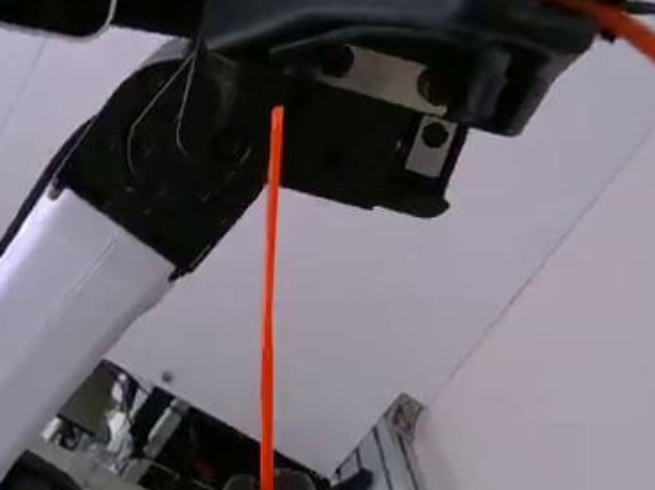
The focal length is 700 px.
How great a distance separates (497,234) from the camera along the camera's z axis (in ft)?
2.70

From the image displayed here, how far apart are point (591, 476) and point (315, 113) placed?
55.7 centimetres

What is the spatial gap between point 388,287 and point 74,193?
0.63 m

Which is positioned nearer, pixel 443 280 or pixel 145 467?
pixel 443 280

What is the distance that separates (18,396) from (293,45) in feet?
0.69

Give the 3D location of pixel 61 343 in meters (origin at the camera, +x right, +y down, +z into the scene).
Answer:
(-0.100, 0.037, 0.256)

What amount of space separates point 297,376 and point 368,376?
0.09 m

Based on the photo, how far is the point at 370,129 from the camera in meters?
0.15

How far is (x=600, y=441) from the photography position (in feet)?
2.04

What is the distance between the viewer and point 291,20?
10.1 cm

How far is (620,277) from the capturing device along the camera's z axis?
28.17 inches

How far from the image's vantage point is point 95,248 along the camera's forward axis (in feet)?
0.78

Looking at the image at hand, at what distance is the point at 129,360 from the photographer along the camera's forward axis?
0.84 metres

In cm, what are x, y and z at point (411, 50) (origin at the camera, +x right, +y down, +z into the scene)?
(1.5, -3.5, 12.7)

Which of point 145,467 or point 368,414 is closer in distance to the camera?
point 368,414

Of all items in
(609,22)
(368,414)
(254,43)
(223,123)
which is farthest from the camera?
(368,414)

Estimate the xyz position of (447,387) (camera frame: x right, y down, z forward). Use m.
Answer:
(0.145, 0.176, 0.874)

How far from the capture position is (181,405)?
179.1 centimetres

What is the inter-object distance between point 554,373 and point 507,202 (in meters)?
0.20

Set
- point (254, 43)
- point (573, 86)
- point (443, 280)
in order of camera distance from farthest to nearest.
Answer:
1. point (443, 280)
2. point (573, 86)
3. point (254, 43)

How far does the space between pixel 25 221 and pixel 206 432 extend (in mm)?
1778

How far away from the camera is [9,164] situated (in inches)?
28.95

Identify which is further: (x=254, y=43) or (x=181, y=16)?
(x=181, y=16)
